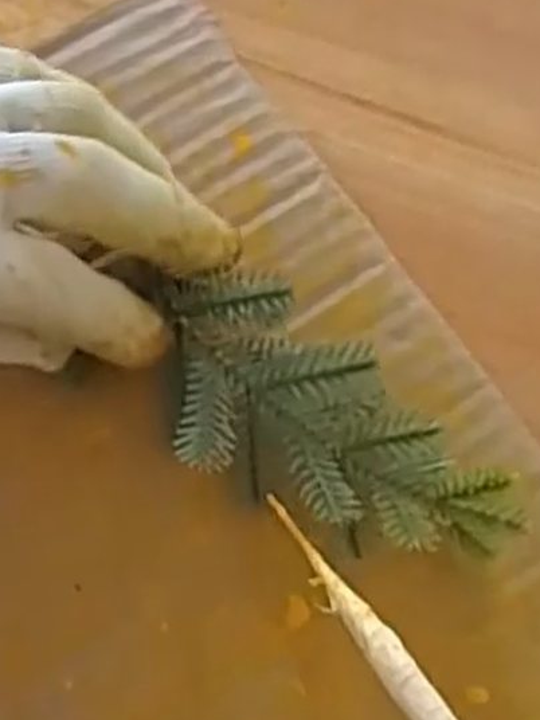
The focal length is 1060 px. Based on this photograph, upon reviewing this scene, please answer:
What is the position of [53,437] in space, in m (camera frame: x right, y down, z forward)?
(-0.058, 0.020, 0.278)

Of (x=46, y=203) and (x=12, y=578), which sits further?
(x=12, y=578)

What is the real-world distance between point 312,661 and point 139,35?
0.610ft

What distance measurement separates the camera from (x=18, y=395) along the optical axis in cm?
27.8

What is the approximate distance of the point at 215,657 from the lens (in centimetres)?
26.9

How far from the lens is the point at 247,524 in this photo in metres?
0.28

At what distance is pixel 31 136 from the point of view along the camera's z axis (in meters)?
0.24

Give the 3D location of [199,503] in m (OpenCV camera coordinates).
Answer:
(-0.019, 0.038, 0.278)

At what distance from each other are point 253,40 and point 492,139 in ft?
0.26

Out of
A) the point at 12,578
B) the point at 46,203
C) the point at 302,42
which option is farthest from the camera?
the point at 302,42

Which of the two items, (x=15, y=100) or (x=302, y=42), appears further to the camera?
(x=302, y=42)

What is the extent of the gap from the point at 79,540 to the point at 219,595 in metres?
0.04

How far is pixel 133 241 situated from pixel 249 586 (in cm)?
9.4

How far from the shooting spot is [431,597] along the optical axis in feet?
0.90

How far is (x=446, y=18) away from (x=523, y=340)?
4.08 inches

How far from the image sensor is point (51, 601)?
10.60 inches

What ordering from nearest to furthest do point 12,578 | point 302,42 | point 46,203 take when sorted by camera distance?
point 46,203 → point 12,578 → point 302,42

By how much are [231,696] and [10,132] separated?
0.15m

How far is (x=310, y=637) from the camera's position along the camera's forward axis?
0.897ft

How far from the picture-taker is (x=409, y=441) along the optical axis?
26.7 cm

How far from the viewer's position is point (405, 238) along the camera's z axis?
314mm

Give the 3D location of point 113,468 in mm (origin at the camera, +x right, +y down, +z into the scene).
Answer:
(-42, 29, 278)
